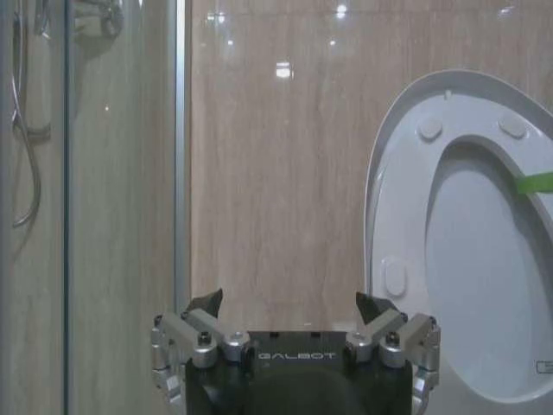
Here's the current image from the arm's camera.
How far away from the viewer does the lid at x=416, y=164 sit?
Close to 44.9 cm.
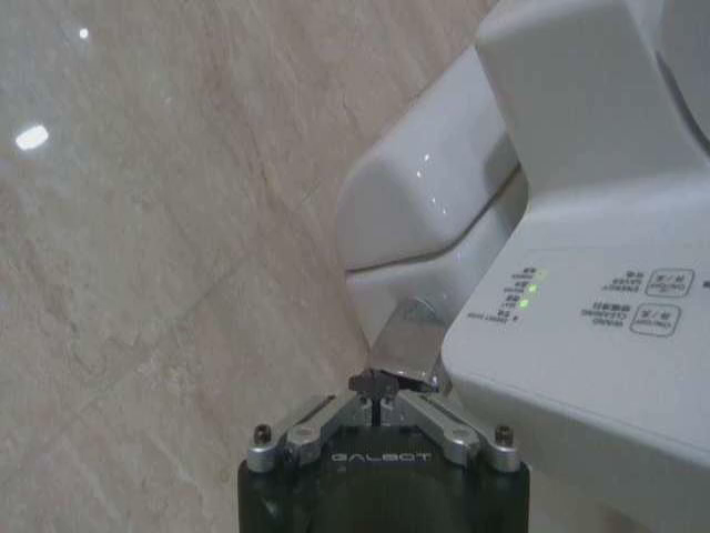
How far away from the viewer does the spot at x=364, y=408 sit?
Close to 16.1 cm.
